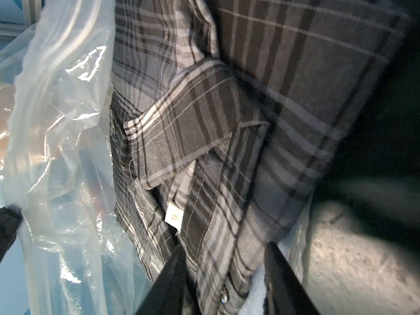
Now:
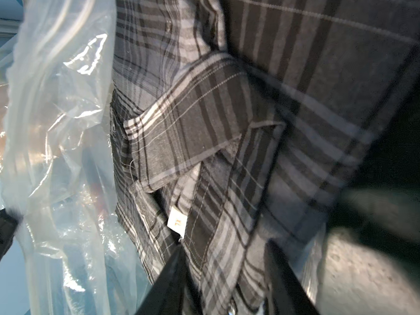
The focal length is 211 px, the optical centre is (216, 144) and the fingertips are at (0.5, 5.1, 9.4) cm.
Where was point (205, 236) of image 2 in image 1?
[200, 229]
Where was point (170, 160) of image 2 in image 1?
[167, 158]
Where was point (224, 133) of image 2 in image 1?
[216, 132]
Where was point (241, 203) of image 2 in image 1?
[231, 196]
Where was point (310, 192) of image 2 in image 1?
[290, 183]
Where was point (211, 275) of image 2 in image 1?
[206, 265]
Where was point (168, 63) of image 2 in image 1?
[165, 67]
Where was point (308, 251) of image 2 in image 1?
[292, 238]
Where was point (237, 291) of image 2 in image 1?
[228, 278]
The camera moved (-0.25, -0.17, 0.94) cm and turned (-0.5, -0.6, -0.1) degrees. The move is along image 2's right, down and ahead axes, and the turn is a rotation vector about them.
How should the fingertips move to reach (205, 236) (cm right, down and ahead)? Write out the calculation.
Match in image 1: (200, 229)
Lens distortion: small
Without the rotation = (200, 229) rotated by (0.5, 0.6, 0.1) degrees = (202, 227)
Parallax in y = 227 − 236 = -9 px, too small to triangulate
Depth by eye ≈ 11.9 cm
Right of the camera ≈ -0.6 cm
Down from the camera ≈ 4.8 cm
Offset = (right, down, depth) − fingertips = (-0.6, 4.8, 11.9) − (0.5, 5.1, 9.4) = (-1.1, -0.3, 2.5) cm
Between the fingers? no
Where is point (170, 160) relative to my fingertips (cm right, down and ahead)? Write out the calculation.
Match in image 1: (167, 158)
Lens distortion: small
Without the rotation = (167, 158) rotated by (0.5, 0.6, 0.1) degrees = (169, 156)
Parallax in y = 156 − 160 = -4 px, too small to triangulate
Depth by eye ≈ 13.5 cm
Right of the camera = (x − centre x) × depth ÷ focal length = (170 − 216) × 13.5 ÷ 211 = -2.9 cm
Down from the camera = (y − centre y) × depth ÷ focal length = (160 − 144) × 13.5 ÷ 211 = 1.0 cm
Offset = (right, down, depth) − fingertips = (-2.9, 1.0, 13.5) − (0.5, 5.1, 9.4) = (-3.4, -4.1, 4.1) cm
Between the fingers? no
